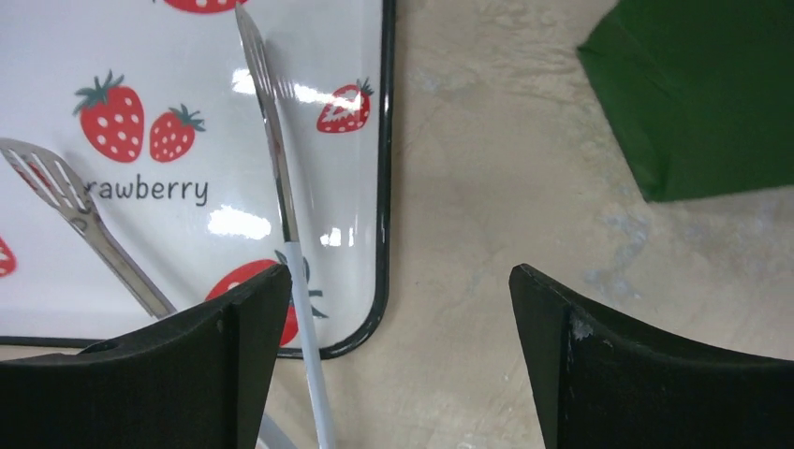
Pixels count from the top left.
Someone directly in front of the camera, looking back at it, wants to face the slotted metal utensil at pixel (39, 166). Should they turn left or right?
right
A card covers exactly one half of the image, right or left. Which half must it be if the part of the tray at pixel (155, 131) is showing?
right
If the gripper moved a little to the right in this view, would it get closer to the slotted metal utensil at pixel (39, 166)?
no
